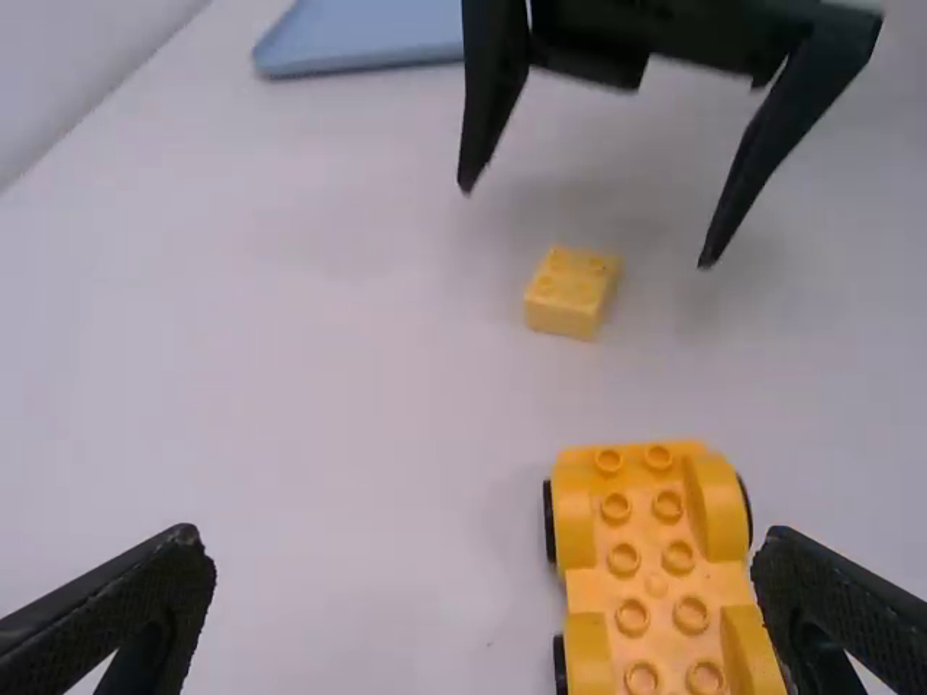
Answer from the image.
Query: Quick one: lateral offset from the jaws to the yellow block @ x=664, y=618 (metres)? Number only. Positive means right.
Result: +0.052
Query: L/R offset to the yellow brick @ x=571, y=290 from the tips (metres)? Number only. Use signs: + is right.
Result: +0.040
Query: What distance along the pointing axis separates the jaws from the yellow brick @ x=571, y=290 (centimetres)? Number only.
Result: 15.8
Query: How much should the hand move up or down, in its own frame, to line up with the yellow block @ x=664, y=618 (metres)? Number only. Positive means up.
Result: -0.062
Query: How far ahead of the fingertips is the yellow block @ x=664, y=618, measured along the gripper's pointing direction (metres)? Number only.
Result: 0.037
